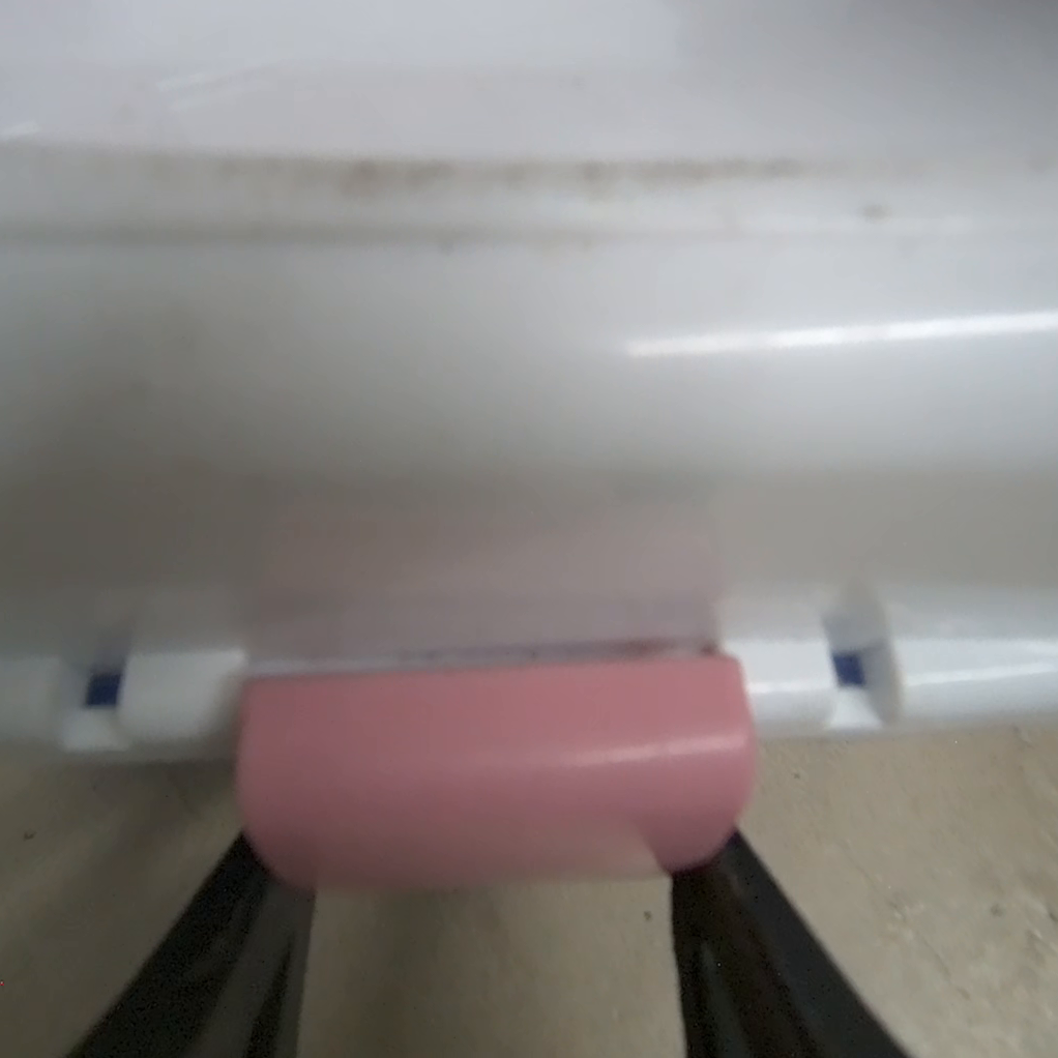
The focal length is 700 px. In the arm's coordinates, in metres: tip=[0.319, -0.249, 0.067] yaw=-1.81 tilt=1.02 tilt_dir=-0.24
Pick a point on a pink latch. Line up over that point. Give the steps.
Pink latch: at (496, 771)
Going straight down, the gripper lands at: (481, 828)
Error right in the image ≈ 0.002 m
Error up in the image ≈ 0.001 m
Image right, in the arm's axes = (cos(yaw), sin(yaw)) = (cos(-1.81), sin(-1.81)) = (-0.237, -0.972)
Image up, in the arm's axes = (-sin(yaw), cos(yaw)) = (0.972, -0.237)
Move = error right × image right + error up × image up = 0.002 × (-0.237, -0.972) + 0.001 × (0.972, -0.237) = (0.000, -0.002) m
Goal = tip + move = (0.319, -0.249) + (0.000, -0.002) = (0.319, -0.251) m
Length of the move = √(0.000² + (-0.002)²) = 0.002 m
Already lined up (within 0.02 m)? 0.002 < 0.02, so yes
